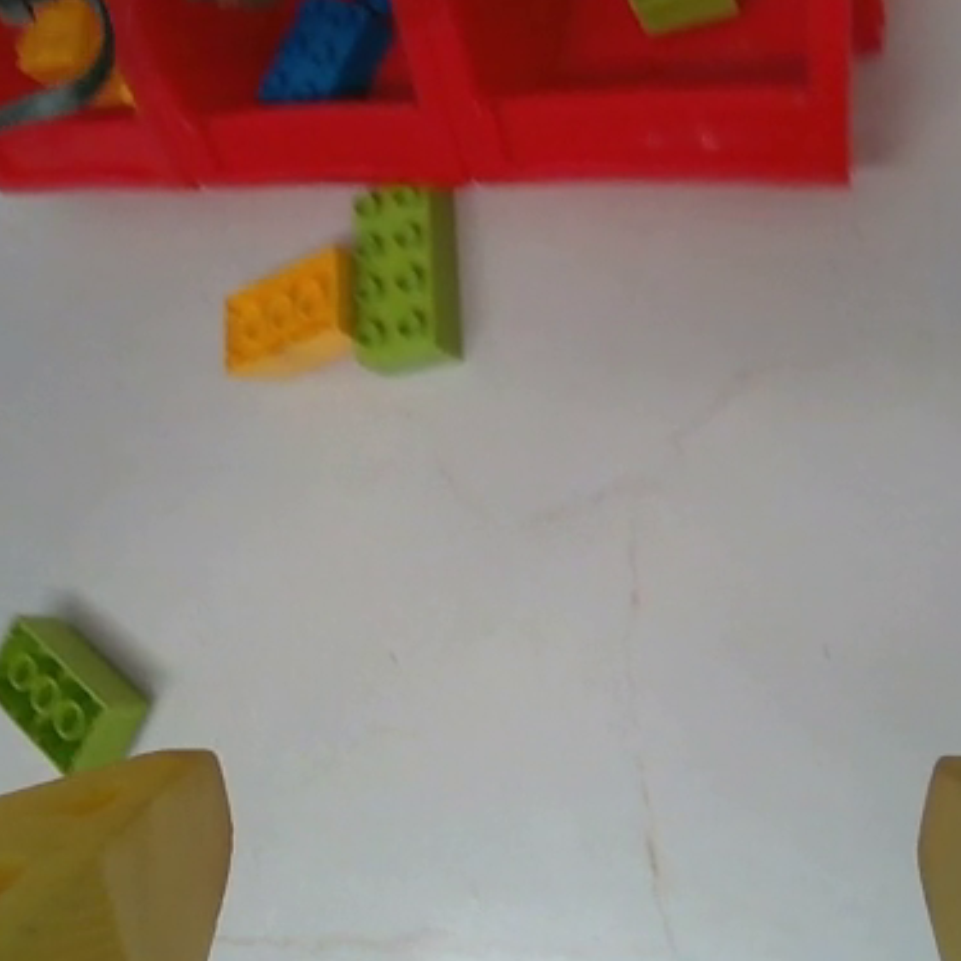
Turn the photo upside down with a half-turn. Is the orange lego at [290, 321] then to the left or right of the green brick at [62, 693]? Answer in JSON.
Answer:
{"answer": "left"}
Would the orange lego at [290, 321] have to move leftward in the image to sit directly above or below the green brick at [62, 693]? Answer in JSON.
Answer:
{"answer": "yes"}
